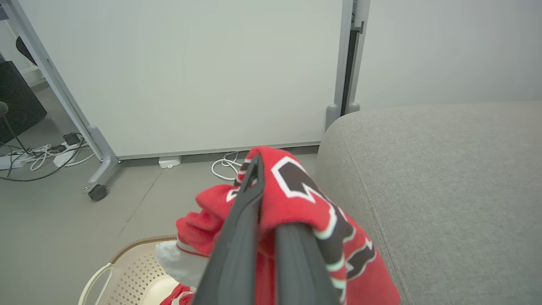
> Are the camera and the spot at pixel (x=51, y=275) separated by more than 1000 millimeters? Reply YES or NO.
NO
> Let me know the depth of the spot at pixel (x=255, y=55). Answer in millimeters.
About 651 millimeters
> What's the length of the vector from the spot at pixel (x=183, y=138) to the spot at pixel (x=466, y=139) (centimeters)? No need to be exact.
About 85 centimeters
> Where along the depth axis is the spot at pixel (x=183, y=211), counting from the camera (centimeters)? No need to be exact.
About 72 centimeters
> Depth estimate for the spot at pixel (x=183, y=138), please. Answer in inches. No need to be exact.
About 33 inches
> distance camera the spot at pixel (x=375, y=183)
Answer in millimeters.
About 298 millimeters
